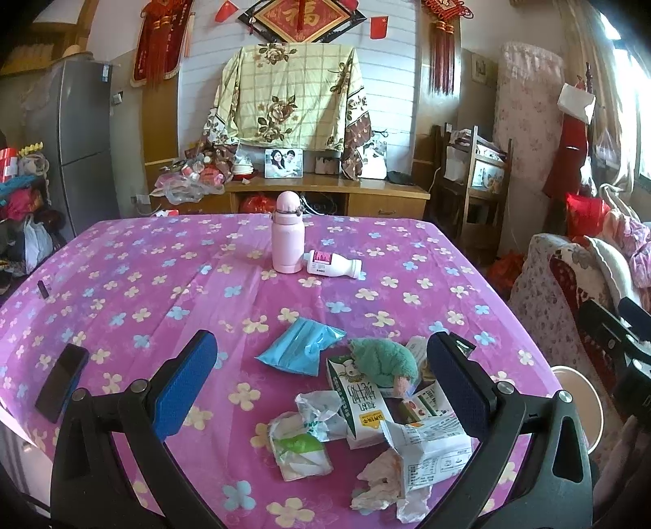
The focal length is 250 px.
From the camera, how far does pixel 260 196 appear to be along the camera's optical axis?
4.923ft

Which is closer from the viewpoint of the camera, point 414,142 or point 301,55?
point 301,55

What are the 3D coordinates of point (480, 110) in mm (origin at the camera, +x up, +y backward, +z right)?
(1251, -1427, 1274)

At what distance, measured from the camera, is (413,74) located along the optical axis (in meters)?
1.335

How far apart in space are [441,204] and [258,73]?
154.4 centimetres

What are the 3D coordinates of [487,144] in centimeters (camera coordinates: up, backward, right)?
(79.7, -123.7, 108.2)

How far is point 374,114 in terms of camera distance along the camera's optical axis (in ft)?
4.914

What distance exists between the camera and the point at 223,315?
15.89 inches

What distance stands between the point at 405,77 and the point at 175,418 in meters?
2.009

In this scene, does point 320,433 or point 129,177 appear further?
point 129,177

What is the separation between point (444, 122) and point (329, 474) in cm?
205.7

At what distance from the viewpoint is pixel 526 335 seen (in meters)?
0.369

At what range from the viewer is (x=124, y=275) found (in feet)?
1.567

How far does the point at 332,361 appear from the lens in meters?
0.295

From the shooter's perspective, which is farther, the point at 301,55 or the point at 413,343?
the point at 301,55

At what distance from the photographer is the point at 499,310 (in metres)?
0.441

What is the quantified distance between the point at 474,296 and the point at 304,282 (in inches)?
14.84

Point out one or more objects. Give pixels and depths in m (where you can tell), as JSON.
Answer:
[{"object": "green fuzzy ball", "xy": [384, 362], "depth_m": 0.255}, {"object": "pink flask", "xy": [288, 238], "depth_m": 0.490}, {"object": "blue packet", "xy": [299, 351], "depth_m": 0.319}, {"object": "purple flowered table", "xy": [162, 285], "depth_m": 0.464}, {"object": "black phone", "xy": [62, 382]}, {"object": "milk carton", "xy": [360, 401], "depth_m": 0.245}]
